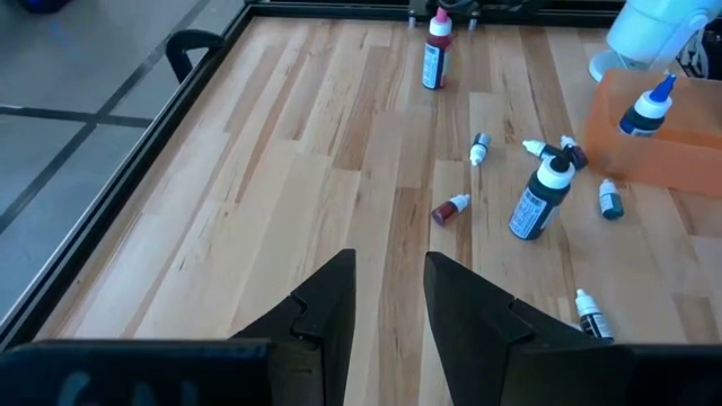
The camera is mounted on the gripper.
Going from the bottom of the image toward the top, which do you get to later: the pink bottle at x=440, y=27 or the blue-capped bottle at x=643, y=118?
The pink bottle

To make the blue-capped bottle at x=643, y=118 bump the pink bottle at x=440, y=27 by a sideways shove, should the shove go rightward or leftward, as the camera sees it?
Leftward

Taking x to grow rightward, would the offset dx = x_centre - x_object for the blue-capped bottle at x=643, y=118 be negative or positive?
Negative

